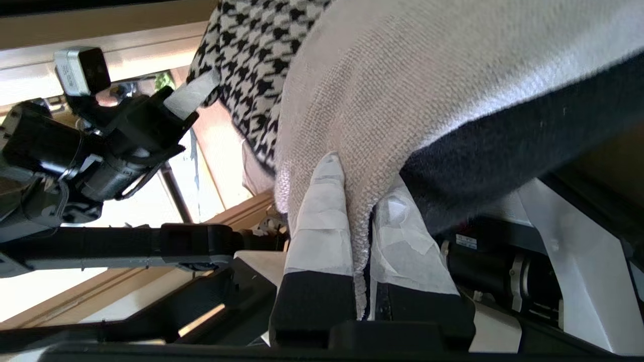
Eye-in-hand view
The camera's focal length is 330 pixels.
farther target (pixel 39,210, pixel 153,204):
pixel 153,204
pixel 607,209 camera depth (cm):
43.7
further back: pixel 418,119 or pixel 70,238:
pixel 70,238
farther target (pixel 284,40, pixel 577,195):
pixel 577,195
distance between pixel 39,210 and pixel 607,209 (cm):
71.8
